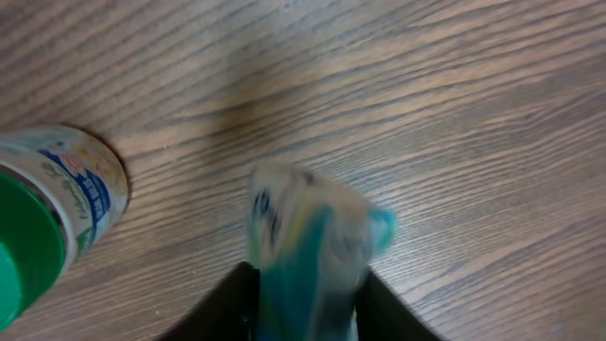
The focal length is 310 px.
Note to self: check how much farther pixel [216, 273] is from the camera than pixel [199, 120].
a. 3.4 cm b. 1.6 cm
a.
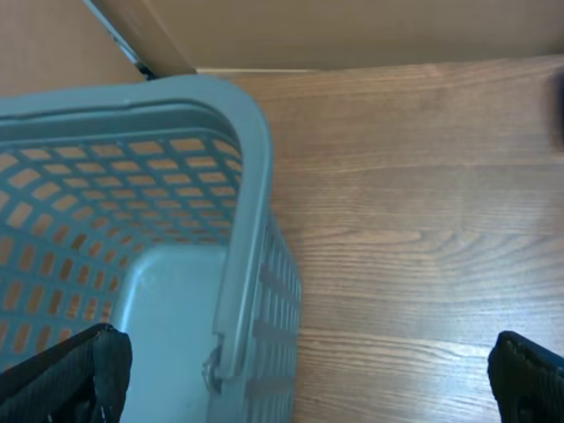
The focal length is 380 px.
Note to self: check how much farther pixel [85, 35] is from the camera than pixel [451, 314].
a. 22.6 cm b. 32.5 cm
a.
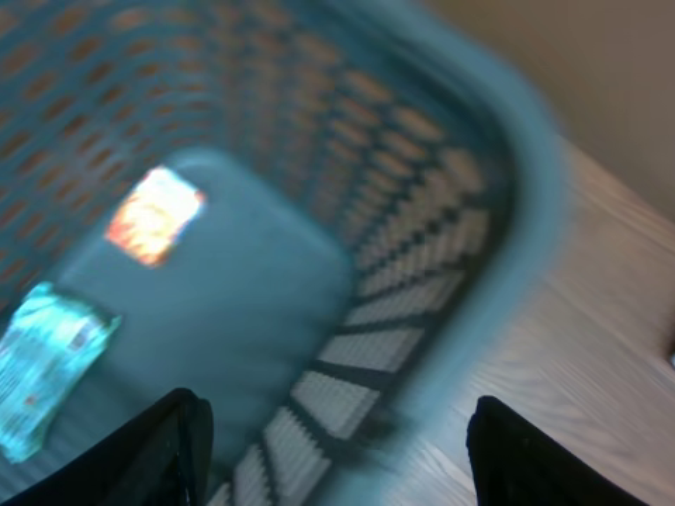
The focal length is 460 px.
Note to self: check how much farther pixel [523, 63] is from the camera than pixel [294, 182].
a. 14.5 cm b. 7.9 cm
a.
